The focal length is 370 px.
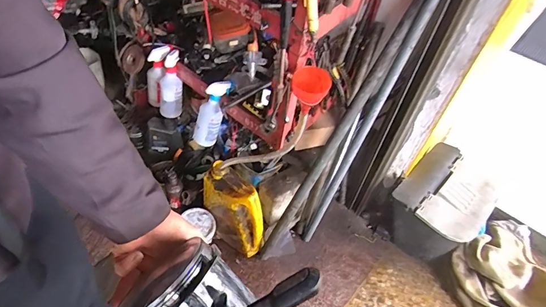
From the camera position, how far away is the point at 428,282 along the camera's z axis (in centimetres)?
127.5

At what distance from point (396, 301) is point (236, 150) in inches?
28.26

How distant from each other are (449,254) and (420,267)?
0.334ft

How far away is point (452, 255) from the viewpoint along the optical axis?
4.172 feet

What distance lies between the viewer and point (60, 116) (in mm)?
318

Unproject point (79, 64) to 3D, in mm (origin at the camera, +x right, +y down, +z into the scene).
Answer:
(-183, -84, 336)

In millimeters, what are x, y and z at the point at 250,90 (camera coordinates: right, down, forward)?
(-66, -184, 1067)

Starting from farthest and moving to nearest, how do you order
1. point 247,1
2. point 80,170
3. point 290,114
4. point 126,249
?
point 290,114 > point 247,1 > point 126,249 > point 80,170

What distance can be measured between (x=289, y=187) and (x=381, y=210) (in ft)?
1.302

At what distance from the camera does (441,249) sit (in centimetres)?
126.3

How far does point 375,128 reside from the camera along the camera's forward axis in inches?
48.50

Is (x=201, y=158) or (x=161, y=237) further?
(x=201, y=158)

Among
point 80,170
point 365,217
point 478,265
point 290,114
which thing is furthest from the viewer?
point 365,217

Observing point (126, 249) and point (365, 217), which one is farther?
point (365, 217)

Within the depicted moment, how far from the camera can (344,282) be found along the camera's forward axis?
1.237 meters

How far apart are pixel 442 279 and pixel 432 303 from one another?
0.309 ft

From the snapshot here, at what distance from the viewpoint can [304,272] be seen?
12.97 inches

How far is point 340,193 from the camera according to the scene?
4.583ft

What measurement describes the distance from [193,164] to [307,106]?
0.690m

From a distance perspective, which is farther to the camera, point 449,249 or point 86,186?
point 449,249

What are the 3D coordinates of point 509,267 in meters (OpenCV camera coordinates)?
(0.759, 0.369, 1.238)

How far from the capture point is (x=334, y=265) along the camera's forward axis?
1277 millimetres

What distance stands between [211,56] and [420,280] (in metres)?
1.016
